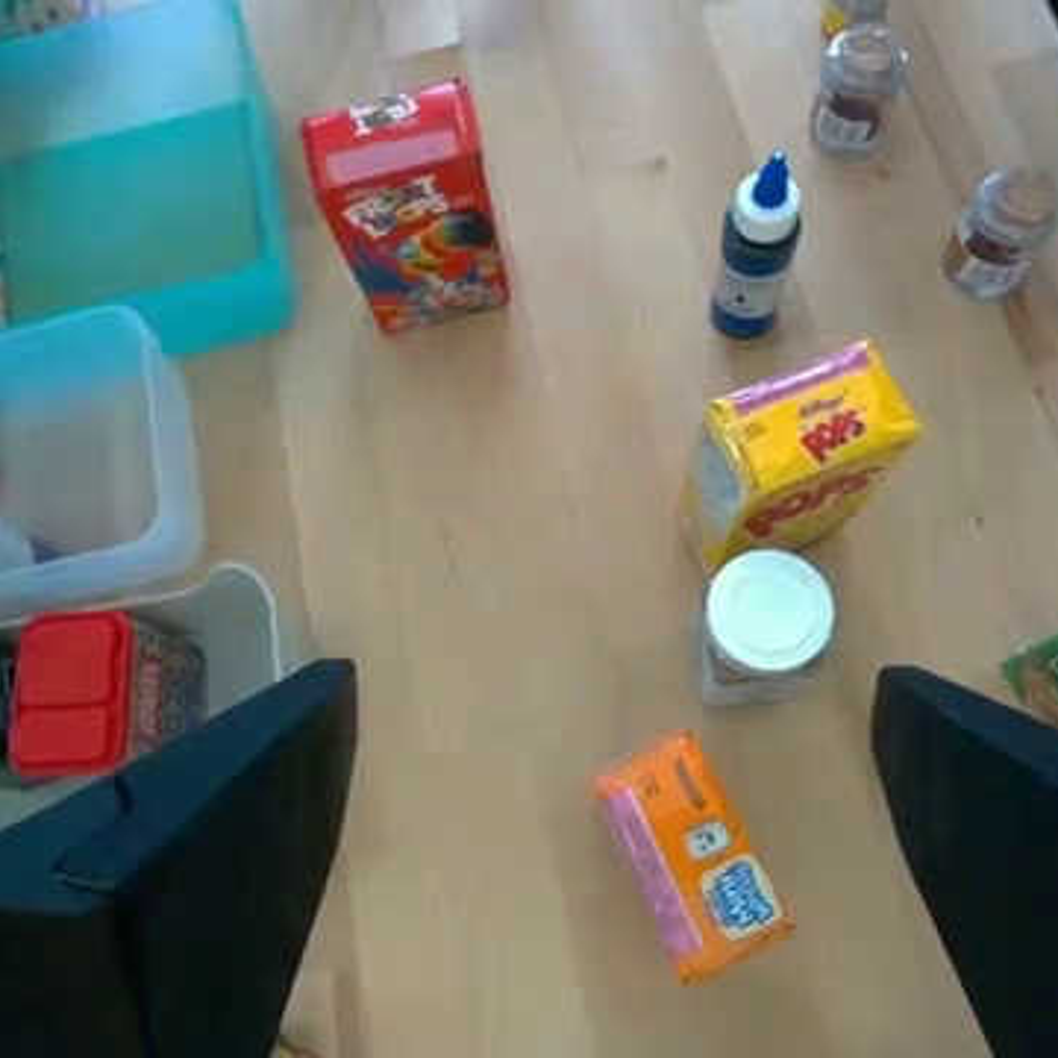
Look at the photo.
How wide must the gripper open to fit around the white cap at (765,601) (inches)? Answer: about 1.8 in
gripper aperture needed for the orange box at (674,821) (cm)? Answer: about 3.7 cm
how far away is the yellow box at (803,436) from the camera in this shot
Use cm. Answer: about 34.0 cm
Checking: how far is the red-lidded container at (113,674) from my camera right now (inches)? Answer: about 15.1 in
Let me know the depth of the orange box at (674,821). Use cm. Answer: about 30.6 cm
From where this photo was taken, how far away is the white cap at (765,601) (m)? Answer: about 0.342 m
